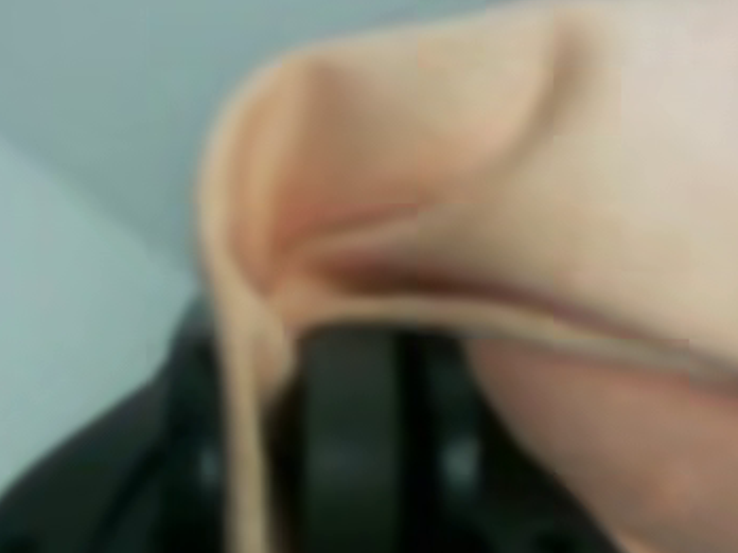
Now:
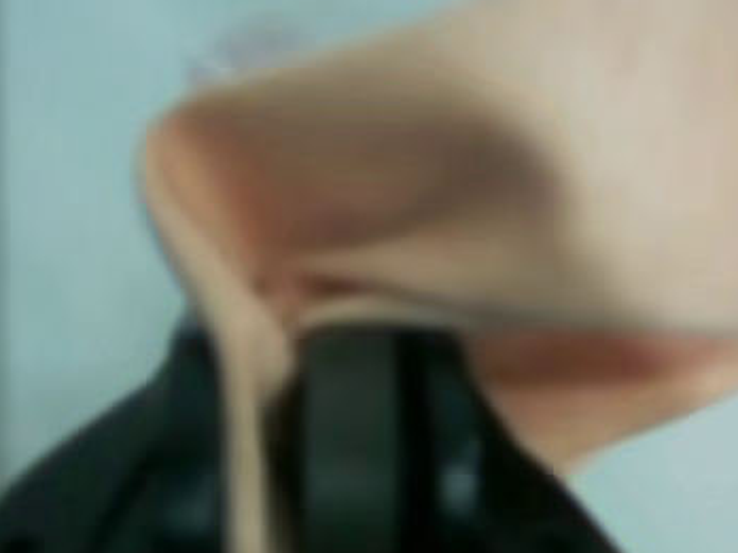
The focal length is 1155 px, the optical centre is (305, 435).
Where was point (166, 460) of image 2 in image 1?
on the gripper
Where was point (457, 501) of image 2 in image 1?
on the gripper
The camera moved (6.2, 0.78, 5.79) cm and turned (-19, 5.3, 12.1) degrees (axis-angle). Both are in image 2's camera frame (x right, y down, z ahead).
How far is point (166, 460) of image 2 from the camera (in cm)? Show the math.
Same point in image 1: it moves with the camera, so can't triangulate
Depth by eye ~ 9.6 cm
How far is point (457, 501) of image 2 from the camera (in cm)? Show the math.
Same point in image 1: it moves with the camera, so can't triangulate
Depth by eye ~ 9.2 cm
